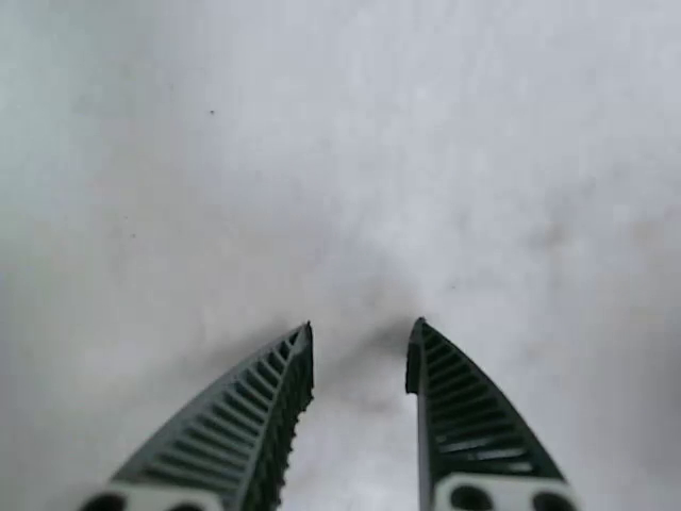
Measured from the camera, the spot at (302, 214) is 13.0 cm away.
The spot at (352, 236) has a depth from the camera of 13.0 cm.
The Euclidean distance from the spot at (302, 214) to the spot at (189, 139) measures 3.7 cm.
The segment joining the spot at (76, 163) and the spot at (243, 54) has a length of 5.5 cm.
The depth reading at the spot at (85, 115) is 13.4 cm.
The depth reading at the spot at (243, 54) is 12.9 cm.
